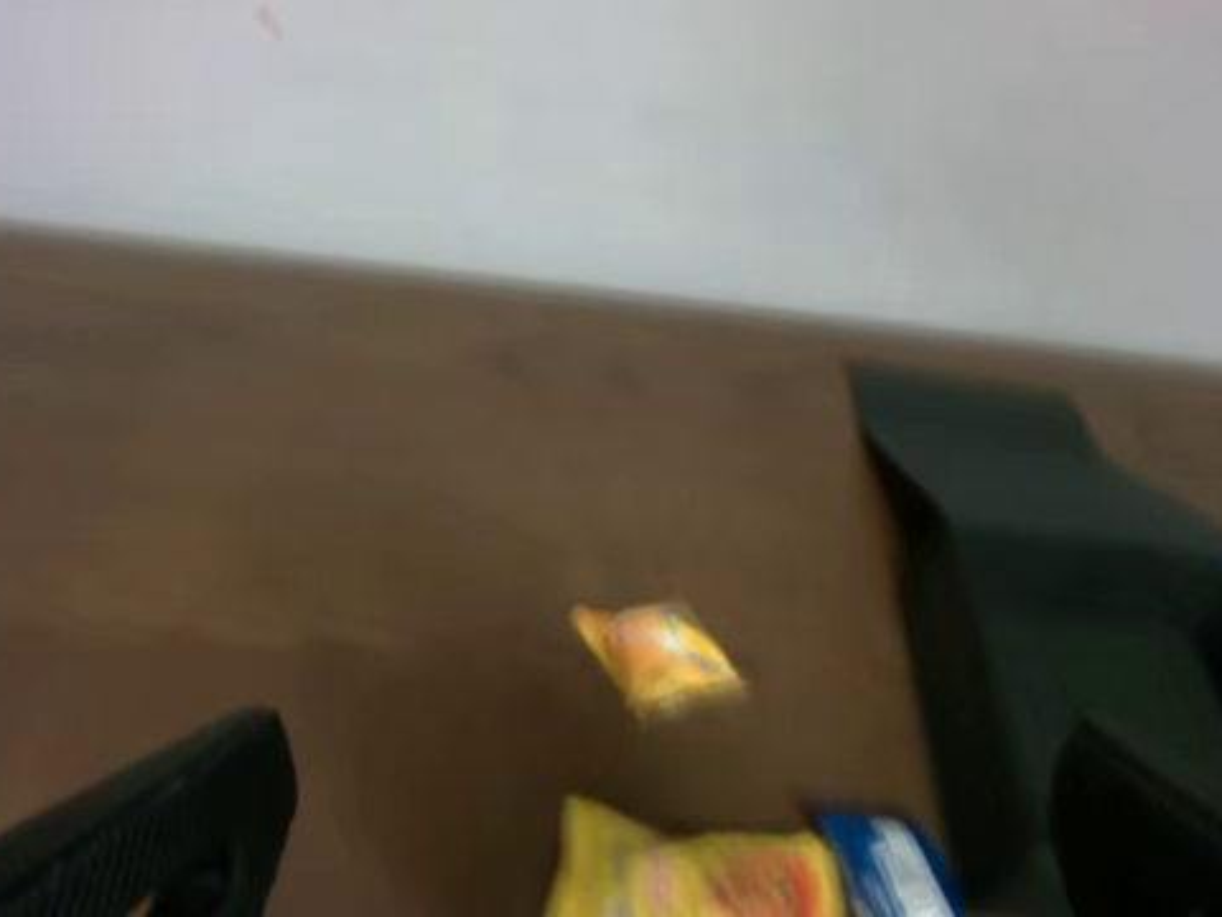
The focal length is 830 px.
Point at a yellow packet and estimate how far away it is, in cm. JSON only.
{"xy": [650, 645], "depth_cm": 41.2}
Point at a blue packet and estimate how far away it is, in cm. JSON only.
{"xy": [894, 869], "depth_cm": 37.8}
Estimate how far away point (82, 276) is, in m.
0.58
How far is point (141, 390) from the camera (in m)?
0.52
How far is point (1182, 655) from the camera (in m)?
0.49
